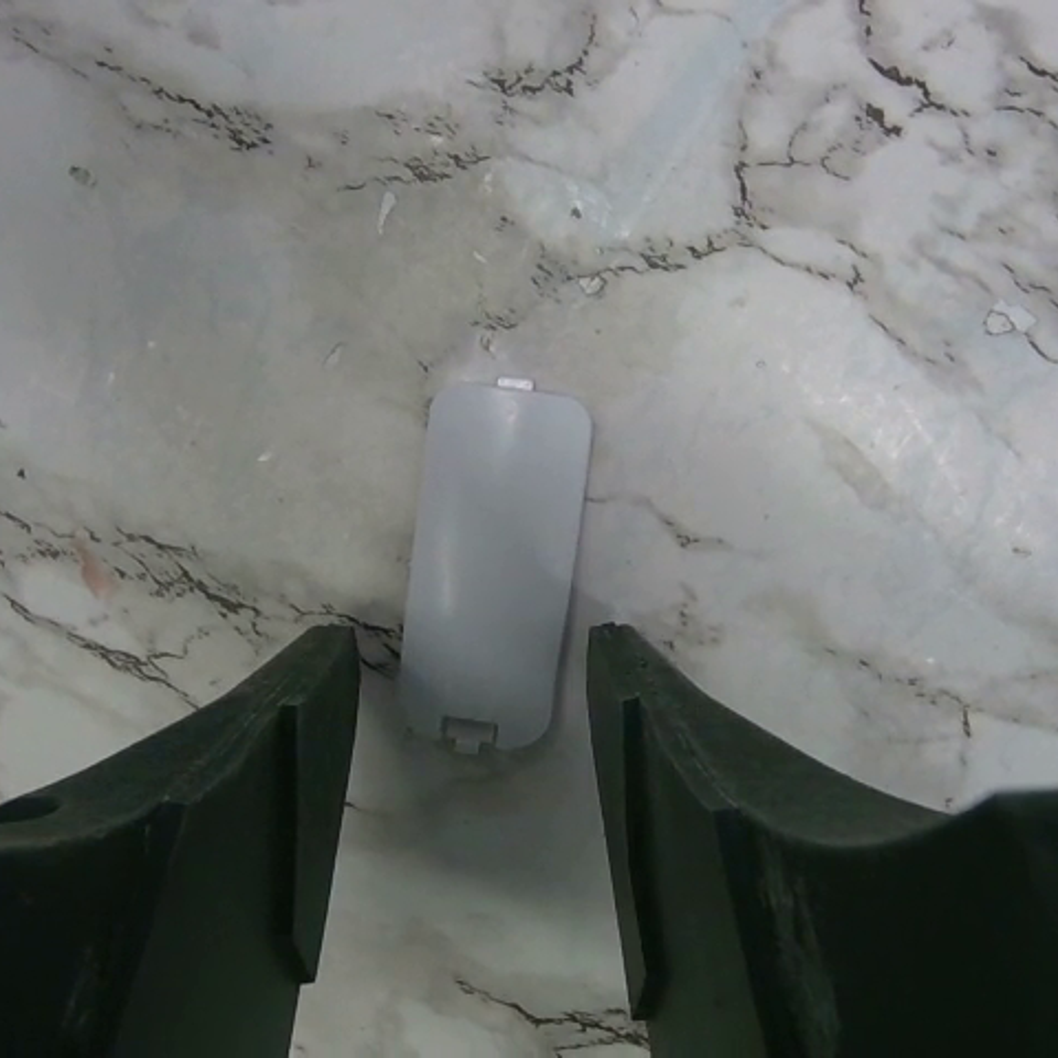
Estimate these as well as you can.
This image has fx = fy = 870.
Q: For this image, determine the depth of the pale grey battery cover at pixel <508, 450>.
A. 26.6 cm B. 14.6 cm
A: B.
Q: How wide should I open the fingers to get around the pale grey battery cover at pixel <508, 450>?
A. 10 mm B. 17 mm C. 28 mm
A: C.
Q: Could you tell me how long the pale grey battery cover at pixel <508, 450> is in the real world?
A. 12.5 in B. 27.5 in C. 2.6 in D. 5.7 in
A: C.
